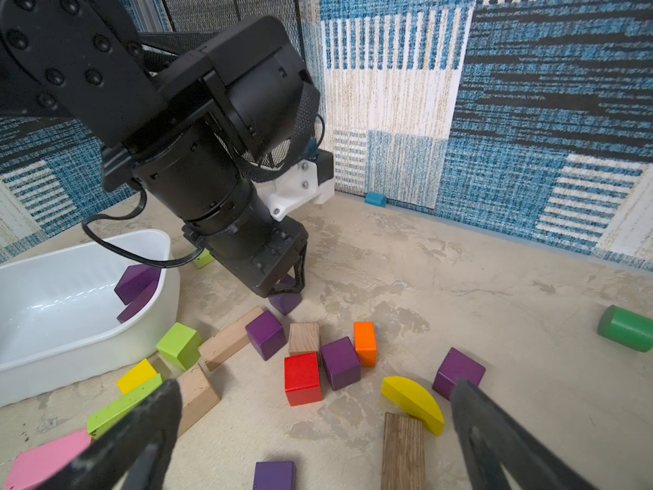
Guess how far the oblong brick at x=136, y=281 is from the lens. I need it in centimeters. 34.7
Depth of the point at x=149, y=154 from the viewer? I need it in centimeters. 16.0
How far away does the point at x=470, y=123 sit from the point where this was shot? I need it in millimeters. 387
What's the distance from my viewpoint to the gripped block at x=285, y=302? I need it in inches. 12.7
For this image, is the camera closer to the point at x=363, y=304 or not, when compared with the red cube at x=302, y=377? no
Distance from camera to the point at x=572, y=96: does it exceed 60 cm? no
